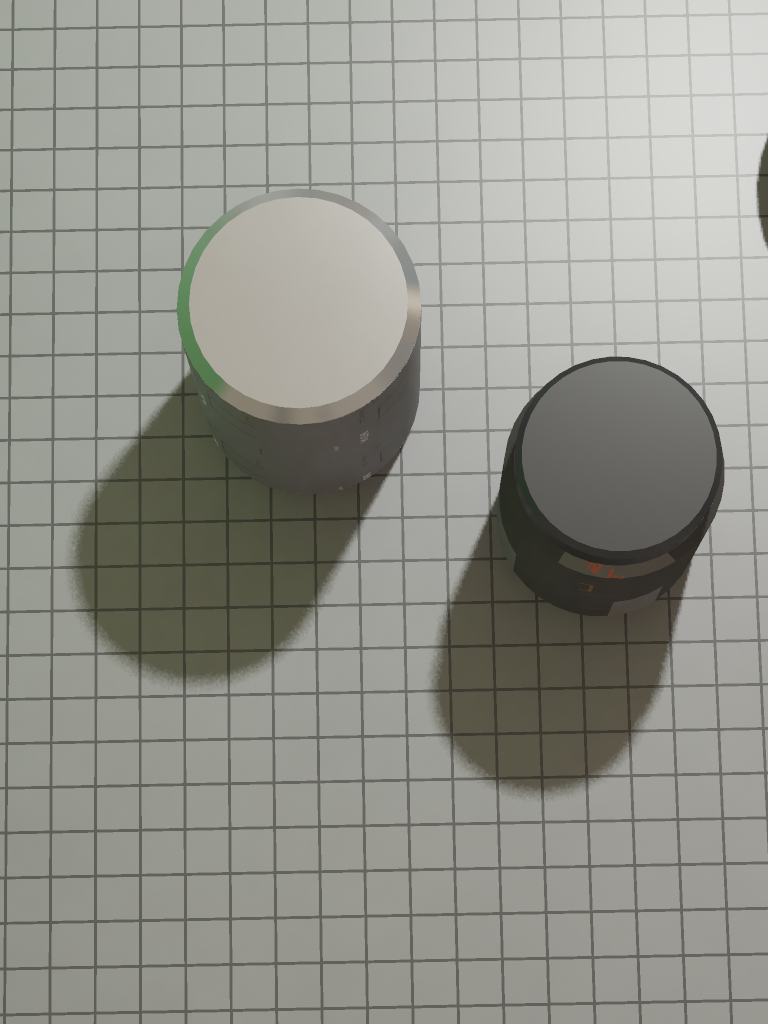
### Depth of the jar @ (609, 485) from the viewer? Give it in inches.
33

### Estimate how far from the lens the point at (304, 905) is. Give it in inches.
35

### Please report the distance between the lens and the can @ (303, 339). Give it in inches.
32

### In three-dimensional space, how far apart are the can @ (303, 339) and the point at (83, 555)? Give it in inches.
6

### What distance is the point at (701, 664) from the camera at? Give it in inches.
36

